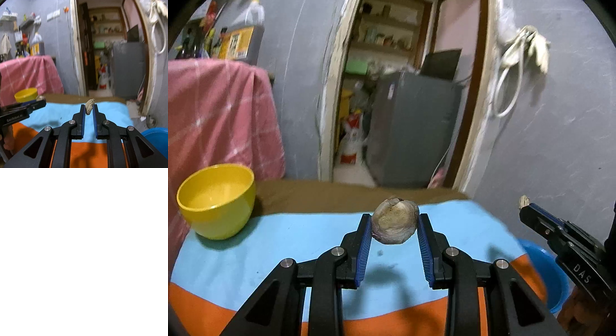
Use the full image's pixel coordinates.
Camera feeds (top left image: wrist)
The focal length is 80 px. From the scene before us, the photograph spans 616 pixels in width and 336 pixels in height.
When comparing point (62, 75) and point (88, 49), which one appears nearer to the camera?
point (62, 75)

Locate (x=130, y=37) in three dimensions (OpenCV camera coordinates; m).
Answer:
(0.783, -0.818, 1.031)

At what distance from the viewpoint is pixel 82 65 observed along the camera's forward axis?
741 millimetres

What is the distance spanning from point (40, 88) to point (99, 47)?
1.513 metres

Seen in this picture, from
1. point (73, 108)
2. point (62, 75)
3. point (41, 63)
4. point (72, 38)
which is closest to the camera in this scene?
point (73, 108)

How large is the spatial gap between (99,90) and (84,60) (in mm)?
962

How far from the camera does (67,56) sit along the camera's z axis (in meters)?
0.704

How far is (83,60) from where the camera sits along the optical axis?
2.526 feet

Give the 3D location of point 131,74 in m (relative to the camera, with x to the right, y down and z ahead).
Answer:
(0.635, -0.131, 0.935)

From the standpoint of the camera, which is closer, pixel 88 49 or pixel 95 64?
pixel 88 49

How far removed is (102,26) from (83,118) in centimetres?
211.9

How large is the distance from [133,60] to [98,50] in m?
0.915

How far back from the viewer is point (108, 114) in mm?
192

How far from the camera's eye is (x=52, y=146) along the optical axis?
0.168 ft

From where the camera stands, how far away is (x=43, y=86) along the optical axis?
0.527 meters

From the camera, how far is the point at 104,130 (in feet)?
0.218

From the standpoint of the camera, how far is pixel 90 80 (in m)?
1.588
